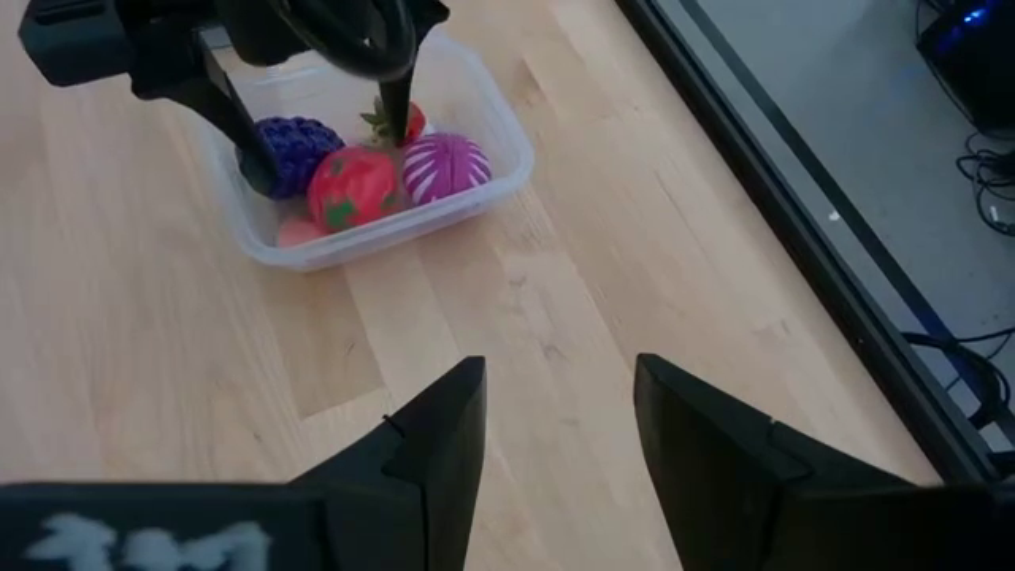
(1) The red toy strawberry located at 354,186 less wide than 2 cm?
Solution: no
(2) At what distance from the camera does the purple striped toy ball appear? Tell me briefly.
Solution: 31 cm or so.
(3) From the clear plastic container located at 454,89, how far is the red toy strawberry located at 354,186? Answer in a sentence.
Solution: My estimate is 11 cm.
